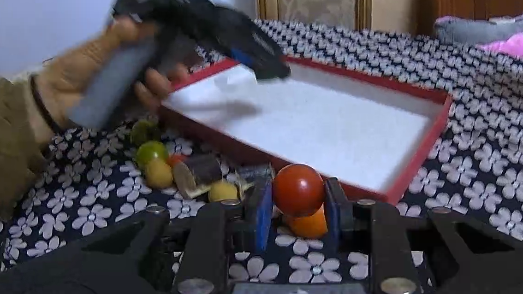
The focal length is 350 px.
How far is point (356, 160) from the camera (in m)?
0.33
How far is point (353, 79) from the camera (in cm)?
44.3
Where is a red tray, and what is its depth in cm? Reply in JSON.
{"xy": [365, 130], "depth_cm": 37.6}
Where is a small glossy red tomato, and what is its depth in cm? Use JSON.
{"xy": [299, 184], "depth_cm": 12.8}
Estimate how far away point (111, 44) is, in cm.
23.7
